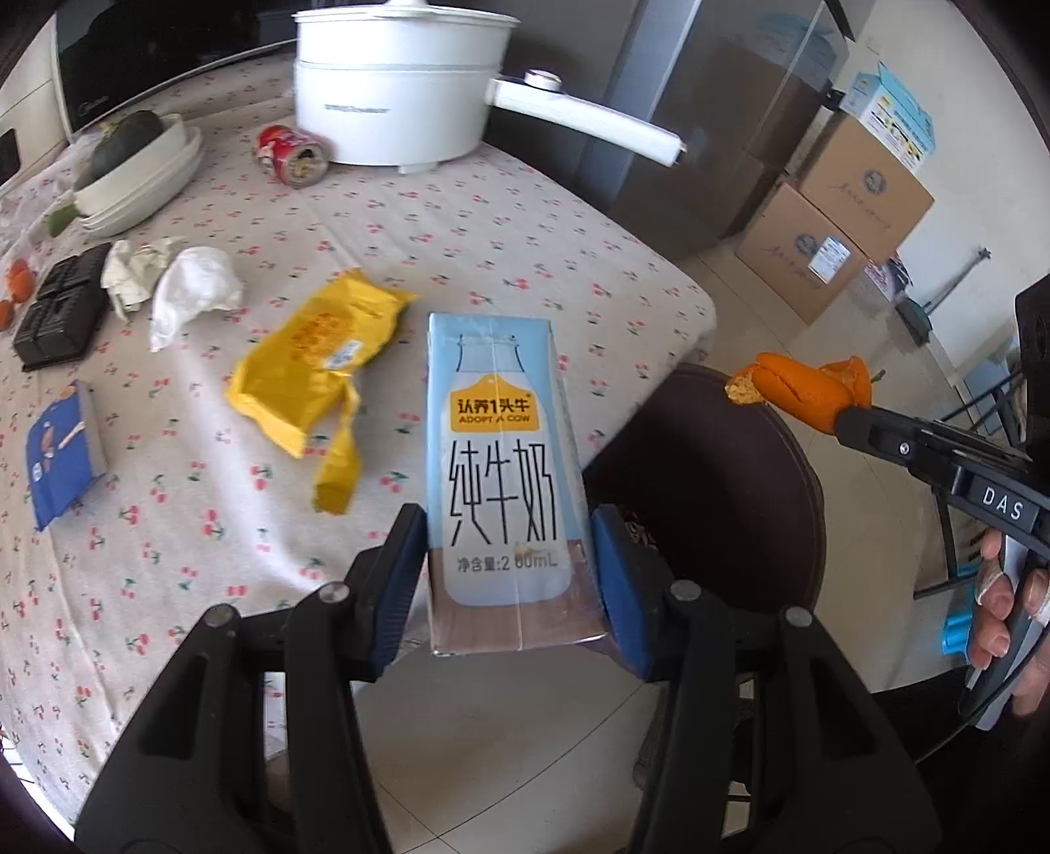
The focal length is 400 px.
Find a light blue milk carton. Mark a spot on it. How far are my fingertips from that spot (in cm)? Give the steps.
Where the fingertips would meet: pixel (507, 519), depth ≈ 13.1 cm
Light blue milk carton: pixel (503, 473), depth ≈ 11.2 cm
Forward = object depth - fingertip depth = 11.2 - 13.1 = -1.9 cm
Right of the fingertips ≈ -0.1 cm
Down from the fingertips ≈ -1.8 cm
Distance = sqrt(forward^2 + right^2 + down^2) = sqrt((-1.9)^2 + (-0.1)^2 + (-1.8)^2) = 2.6 cm
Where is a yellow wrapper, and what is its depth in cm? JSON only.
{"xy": [315, 362], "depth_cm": 20.0}
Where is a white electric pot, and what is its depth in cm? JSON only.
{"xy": [394, 86], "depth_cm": 25.5}
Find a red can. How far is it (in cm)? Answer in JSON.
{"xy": [289, 155], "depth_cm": 26.8}
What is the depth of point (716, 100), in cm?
38.2
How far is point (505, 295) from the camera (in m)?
0.27
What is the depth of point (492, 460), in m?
0.11
